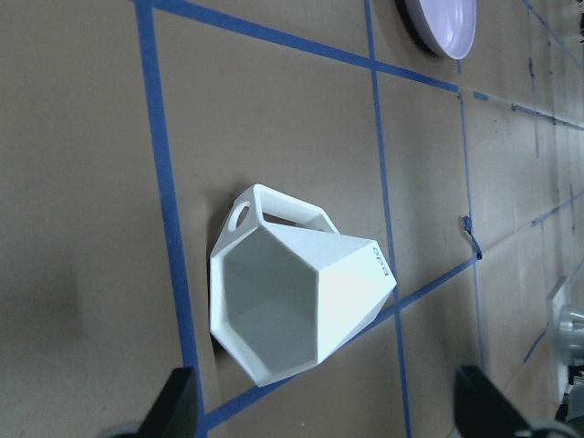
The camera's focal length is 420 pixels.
Please report the distance between the lens and pixel 147,55. Around 22.0 cm.
Compare the depth of pixel 495,67 and pixel 376,112. Which is farther? It would be pixel 495,67.
Let me know the depth of pixel 240,96. Approximately 26.9 cm.
Give me the range from the camera to pixel 336,119. The depth is 35.0 cm.
Looking at this photo, what's the depth of pixel 58,328? Its depth is about 18.2 cm.
Is pixel 144,67 more distant from the camera than 14 cm? yes
